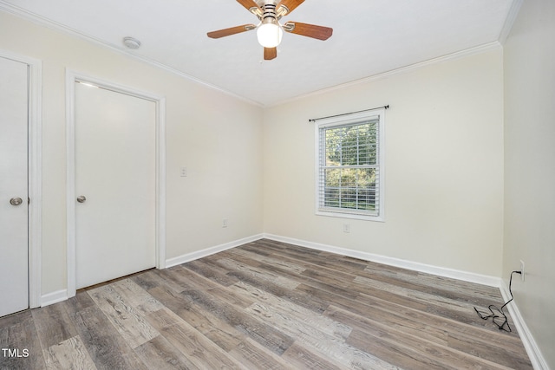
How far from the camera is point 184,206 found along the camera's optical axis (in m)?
3.04

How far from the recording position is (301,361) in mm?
1380

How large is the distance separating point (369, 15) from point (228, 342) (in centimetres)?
283

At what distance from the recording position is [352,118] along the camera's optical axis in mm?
3219

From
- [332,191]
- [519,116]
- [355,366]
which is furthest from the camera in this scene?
[332,191]

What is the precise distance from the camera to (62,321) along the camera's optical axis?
69.4 inches

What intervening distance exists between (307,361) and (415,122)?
109 inches

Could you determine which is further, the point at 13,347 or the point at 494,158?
the point at 494,158

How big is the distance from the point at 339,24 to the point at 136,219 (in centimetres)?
300

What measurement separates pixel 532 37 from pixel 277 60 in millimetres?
2136

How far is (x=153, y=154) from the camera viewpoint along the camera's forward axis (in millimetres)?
2785

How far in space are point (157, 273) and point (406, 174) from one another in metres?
3.31

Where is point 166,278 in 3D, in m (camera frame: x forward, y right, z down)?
(2.54, -1.26, 1.07)

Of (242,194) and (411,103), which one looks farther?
(242,194)

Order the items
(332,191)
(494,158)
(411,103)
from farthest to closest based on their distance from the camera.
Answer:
(332,191) → (411,103) → (494,158)

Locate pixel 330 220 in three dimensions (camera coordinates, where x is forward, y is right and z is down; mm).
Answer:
(3479, 836, 558)

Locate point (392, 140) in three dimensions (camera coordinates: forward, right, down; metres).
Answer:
(2.91, 1.51, -0.58)

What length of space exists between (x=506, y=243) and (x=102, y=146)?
4.19m

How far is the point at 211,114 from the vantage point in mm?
3355

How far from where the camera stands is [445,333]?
163cm

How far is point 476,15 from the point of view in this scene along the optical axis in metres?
1.92

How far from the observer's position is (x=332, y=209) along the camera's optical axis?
3.50 metres

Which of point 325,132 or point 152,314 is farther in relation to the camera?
point 325,132
